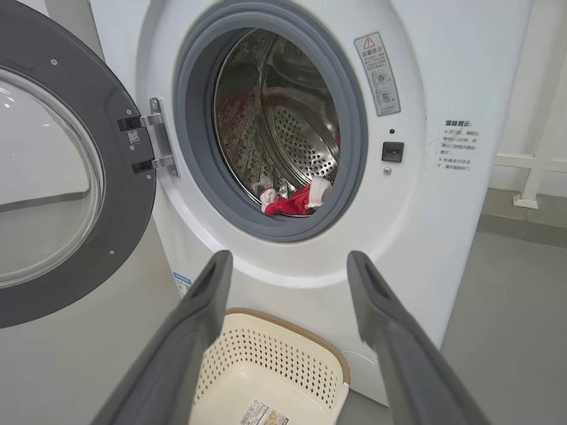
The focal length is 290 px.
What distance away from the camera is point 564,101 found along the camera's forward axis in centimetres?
90.3

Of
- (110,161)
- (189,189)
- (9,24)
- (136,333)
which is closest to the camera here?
(9,24)

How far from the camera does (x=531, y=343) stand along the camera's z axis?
2.017 feet

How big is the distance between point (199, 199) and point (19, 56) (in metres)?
0.32

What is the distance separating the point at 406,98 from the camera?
30.6 centimetres

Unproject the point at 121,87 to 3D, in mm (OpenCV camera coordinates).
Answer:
(-259, -199, 472)

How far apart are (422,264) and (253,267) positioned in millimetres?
305

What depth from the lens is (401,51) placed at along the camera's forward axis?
0.29 metres

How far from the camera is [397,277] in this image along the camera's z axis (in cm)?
37.0

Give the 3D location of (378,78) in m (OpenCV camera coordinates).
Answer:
(0.099, -0.139, 0.313)

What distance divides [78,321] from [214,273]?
2.995ft

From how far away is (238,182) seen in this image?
60.3 centimetres

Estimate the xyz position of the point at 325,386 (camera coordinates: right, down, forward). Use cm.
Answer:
(7.6, 31.5, 50.0)

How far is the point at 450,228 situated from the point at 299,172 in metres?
0.57

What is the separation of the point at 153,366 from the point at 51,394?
775 millimetres

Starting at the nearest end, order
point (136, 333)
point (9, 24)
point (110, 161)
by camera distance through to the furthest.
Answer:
point (9, 24) < point (110, 161) < point (136, 333)

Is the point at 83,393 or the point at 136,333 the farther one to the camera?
the point at 136,333

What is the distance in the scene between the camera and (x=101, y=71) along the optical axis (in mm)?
442

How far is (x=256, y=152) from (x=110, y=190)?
415 millimetres

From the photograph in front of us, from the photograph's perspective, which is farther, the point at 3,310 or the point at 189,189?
the point at 189,189

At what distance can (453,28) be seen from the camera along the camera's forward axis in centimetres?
25.0

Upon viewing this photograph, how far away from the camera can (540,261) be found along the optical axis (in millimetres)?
882
